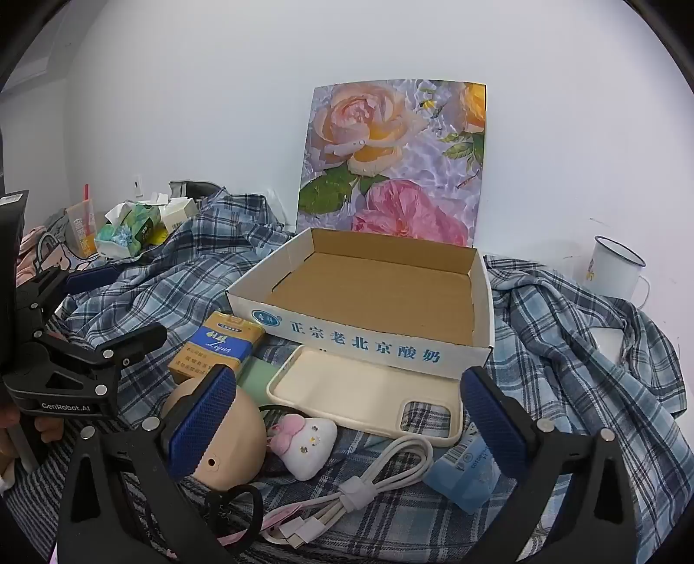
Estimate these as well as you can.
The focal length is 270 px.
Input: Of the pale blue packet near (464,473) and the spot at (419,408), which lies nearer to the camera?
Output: The pale blue packet near (464,473).
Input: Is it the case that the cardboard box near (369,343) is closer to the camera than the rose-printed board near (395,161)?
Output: Yes.
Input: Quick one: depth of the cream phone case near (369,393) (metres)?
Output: 0.20 metres.
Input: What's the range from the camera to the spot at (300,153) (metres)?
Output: 0.49 metres.
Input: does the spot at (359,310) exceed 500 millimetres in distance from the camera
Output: No.
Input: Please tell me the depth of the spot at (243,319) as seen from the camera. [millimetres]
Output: 250 millimetres.
